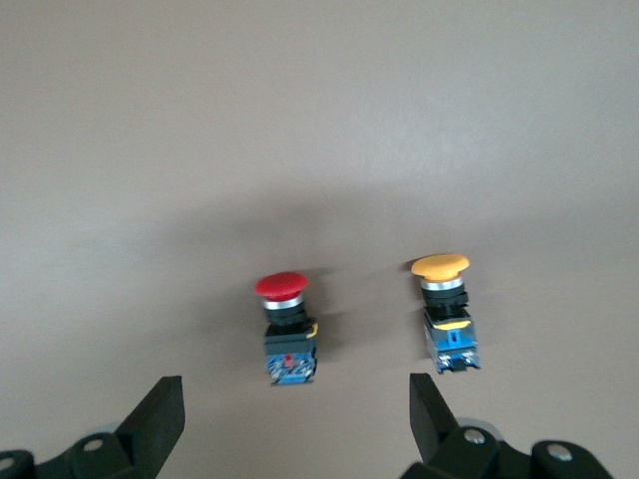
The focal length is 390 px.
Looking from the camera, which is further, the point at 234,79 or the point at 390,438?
the point at 390,438

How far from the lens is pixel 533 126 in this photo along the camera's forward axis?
265 mm

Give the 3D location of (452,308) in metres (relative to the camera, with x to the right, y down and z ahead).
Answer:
(0.089, 0.046, 0.262)

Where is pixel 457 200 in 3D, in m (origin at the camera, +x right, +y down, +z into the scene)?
(0.098, -0.030, 0.278)

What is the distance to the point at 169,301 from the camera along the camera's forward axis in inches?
12.13

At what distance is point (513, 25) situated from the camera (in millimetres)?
256

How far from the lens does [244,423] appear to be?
1.050 ft

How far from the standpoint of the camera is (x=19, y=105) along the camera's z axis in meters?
0.292

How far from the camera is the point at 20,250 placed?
31.1cm

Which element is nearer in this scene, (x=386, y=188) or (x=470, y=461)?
(x=470, y=461)

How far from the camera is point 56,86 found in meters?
0.288

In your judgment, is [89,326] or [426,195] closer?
[426,195]

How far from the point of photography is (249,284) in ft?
0.987

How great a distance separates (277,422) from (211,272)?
0.445ft

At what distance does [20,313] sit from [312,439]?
0.265 meters

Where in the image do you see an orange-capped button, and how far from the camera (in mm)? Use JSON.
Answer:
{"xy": [446, 310], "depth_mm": 263}

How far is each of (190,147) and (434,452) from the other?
0.256m

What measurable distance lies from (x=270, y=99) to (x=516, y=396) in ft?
0.960
